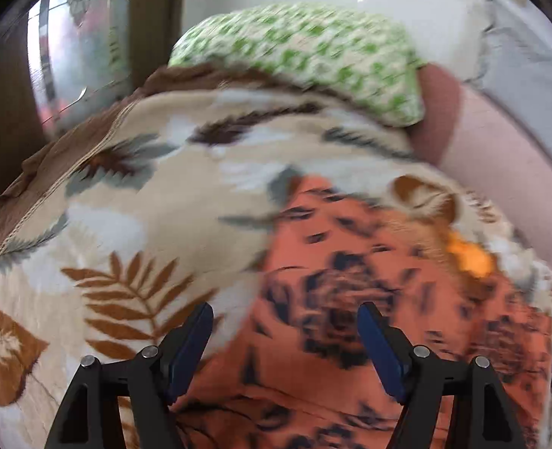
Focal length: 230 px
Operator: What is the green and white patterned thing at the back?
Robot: It looks like a pillow.
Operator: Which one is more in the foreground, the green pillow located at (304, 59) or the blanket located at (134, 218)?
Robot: the blanket
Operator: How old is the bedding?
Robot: Can't tell from the photo
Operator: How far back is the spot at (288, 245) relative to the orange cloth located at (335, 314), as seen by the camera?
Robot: roughly 0.024m
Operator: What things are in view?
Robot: Patterned bedding, pillows, an orange and dark patterned cloth, black gripper fingers
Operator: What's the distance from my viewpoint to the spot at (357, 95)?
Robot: roughly 0.310m
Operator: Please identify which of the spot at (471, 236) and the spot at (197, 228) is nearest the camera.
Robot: the spot at (197, 228)
